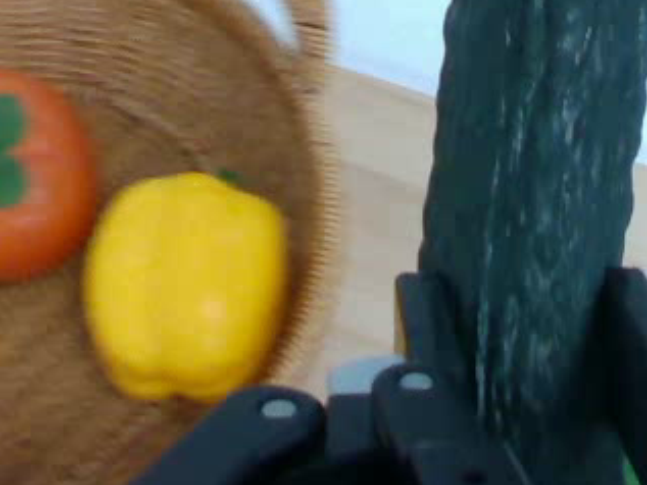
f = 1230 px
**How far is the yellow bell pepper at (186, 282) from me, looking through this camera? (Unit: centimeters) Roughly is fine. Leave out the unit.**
44

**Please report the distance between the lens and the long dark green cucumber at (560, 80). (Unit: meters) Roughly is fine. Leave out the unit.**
0.18

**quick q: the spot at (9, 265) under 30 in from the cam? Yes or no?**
Yes

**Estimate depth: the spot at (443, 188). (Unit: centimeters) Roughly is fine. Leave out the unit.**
19

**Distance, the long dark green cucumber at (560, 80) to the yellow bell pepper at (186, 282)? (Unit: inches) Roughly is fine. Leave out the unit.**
11

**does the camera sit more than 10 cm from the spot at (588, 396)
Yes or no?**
Yes

